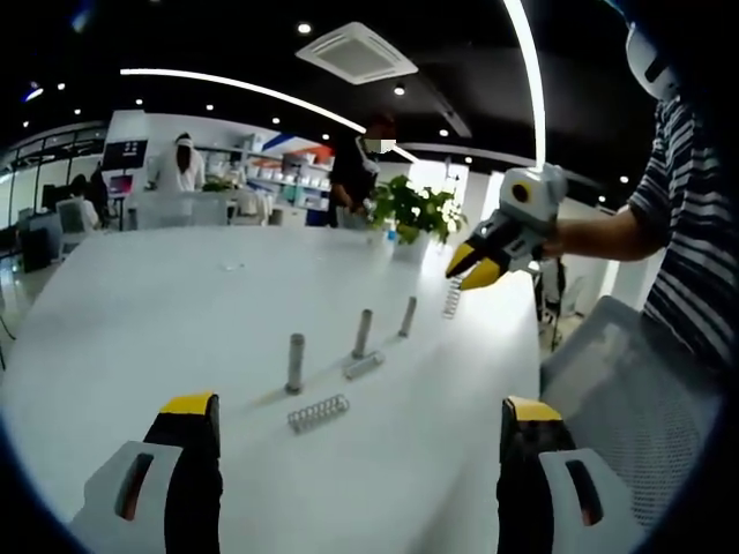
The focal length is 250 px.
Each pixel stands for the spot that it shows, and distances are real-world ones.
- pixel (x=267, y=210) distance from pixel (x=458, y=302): 269.9 cm
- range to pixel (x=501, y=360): 32.2 cm
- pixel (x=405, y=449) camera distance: 16.3 cm
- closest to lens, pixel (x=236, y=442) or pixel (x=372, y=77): Pixel (x=236, y=442)
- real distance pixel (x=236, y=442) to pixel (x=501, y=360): 35.7 cm
